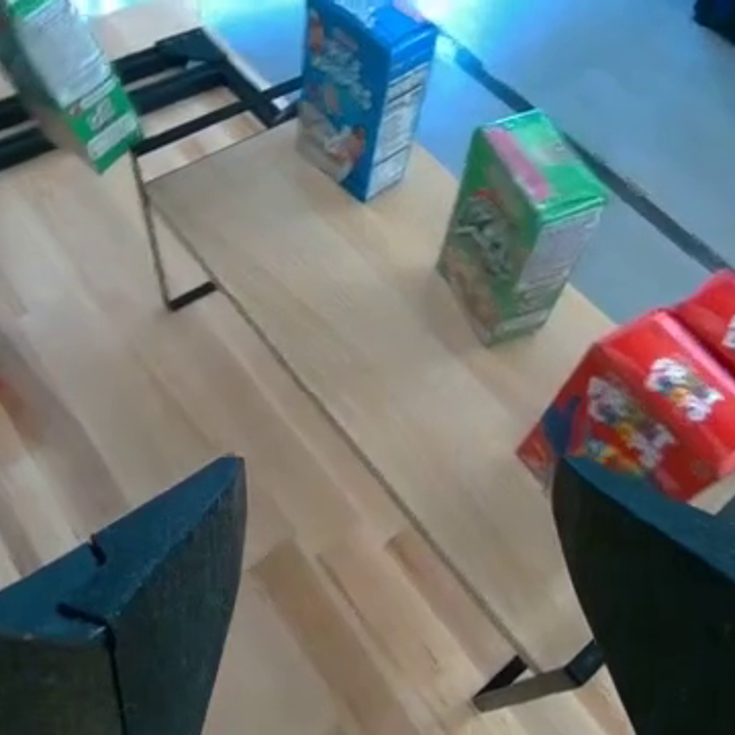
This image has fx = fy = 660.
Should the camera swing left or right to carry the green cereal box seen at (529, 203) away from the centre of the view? left
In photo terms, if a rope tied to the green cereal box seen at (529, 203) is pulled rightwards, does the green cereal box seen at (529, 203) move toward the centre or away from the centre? away from the centre
